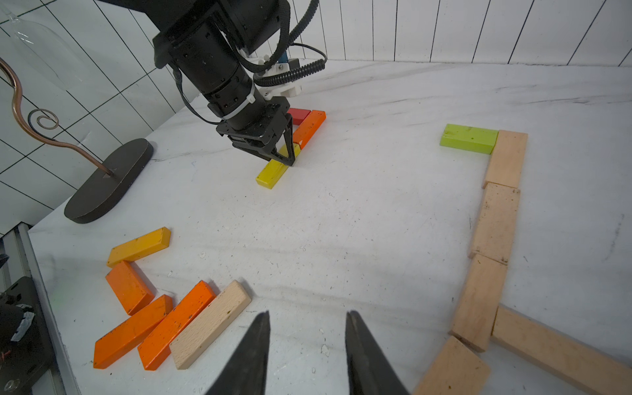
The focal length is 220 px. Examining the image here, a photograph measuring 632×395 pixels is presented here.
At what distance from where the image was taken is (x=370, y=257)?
0.821ft

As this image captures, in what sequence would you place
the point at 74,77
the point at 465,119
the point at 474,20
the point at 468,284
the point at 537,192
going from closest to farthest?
the point at 468,284 < the point at 537,192 < the point at 465,119 < the point at 474,20 < the point at 74,77

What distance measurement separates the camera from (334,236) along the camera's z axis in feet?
0.91

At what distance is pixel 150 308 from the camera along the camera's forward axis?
26.9 centimetres

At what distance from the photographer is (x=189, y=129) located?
548 millimetres

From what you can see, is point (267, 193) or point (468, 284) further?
point (267, 193)

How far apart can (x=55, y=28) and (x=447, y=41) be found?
0.78 metres

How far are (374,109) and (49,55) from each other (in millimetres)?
655

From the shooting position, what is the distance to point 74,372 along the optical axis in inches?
10.21

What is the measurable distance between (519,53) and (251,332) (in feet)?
1.87

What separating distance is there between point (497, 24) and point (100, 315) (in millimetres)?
738

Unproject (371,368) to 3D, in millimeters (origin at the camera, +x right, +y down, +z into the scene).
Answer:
(19, 46, 64)

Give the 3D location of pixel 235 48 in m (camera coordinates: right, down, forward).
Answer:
(-0.078, -0.151, 0.243)

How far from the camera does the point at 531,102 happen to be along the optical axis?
1.057ft

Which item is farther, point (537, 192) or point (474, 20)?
point (474, 20)

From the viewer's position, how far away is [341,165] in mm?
346

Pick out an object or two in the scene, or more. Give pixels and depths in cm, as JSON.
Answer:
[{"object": "green block", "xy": [468, 139], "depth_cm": 29.5}]

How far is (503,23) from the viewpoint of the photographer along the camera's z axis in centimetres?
37.2
